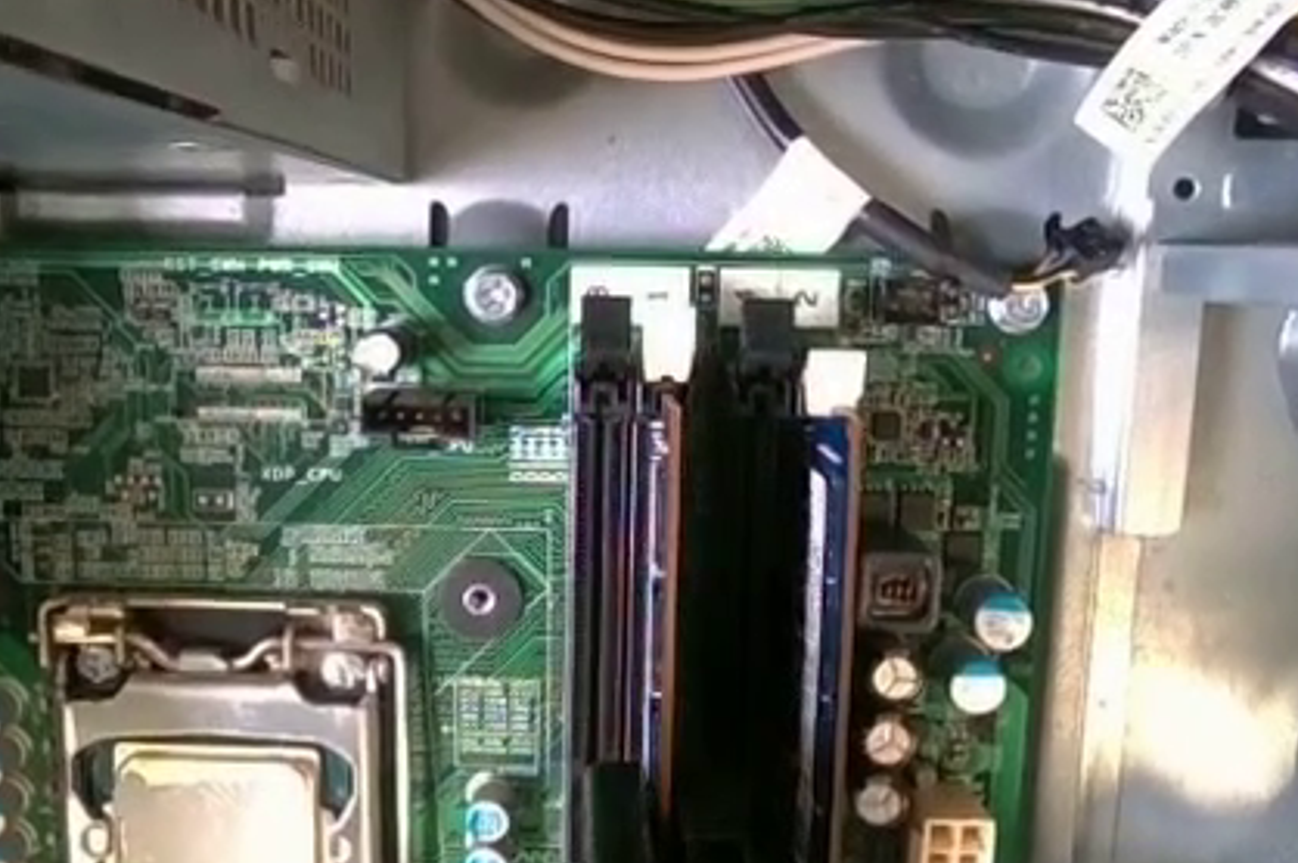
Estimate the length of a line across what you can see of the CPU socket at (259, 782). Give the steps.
Actual size: about 4.9 cm
Endpoints: (67, 803), (400, 767)
Size in pixels = sqrt((400 - 67)^2 + (803 - 767)^2) = 335 px
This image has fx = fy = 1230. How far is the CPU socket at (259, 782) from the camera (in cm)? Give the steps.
Depth = focal length * actual size / size in pixels = 1230 * 4.9 / 335 = 18.0 cm
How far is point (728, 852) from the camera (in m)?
0.136
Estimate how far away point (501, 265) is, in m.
0.168
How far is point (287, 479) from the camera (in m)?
0.174
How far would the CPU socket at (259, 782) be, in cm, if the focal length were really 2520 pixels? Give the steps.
Depth = focal length * actual size / size in pixels = 2520 * 4.9 / 335 = 36.9 cm
